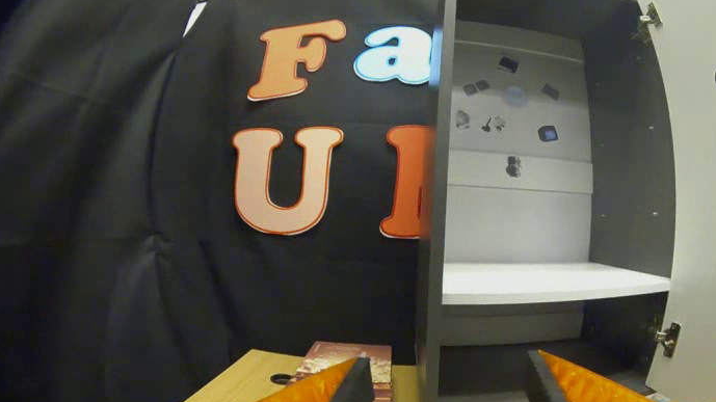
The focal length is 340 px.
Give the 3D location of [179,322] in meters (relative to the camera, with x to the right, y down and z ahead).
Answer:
(-0.570, 0.396, 0.849)

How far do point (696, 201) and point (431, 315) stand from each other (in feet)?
1.28

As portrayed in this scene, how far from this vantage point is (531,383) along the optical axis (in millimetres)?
112

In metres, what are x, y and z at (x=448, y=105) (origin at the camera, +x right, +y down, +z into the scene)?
(0.096, -0.122, 0.347)

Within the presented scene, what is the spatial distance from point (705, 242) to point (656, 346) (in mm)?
200

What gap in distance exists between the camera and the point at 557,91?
0.61 metres

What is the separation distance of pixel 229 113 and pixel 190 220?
1.233 ft

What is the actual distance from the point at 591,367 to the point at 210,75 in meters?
1.32

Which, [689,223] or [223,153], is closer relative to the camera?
[689,223]

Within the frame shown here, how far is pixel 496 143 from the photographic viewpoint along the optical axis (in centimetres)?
62.8

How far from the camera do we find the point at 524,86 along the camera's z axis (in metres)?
0.63

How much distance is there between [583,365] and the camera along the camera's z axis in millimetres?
411

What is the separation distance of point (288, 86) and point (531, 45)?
2.206 ft

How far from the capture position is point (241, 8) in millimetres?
987

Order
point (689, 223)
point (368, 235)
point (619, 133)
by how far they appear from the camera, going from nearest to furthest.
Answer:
point (689, 223) → point (619, 133) → point (368, 235)

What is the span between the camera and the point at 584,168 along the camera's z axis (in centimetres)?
58.3

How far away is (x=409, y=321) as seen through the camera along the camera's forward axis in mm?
788

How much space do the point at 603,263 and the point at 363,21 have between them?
39.70 inches

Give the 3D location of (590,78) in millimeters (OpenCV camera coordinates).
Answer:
(508, -332, 573)

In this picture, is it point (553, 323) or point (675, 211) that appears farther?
point (553, 323)

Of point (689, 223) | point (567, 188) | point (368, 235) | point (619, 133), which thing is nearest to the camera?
point (689, 223)

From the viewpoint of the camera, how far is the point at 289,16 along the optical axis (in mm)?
954

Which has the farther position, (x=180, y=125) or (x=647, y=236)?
(x=180, y=125)
